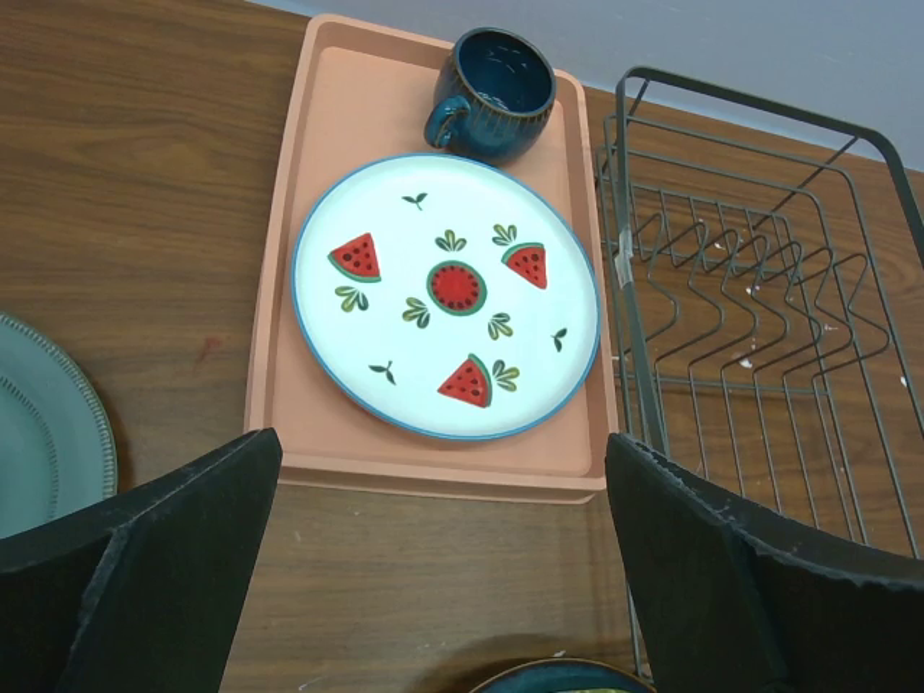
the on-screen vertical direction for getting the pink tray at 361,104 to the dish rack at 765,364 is down
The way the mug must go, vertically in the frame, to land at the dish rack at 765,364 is down.
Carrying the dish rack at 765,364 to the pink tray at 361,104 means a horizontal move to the left in the frame.
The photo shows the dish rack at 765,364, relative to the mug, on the right.
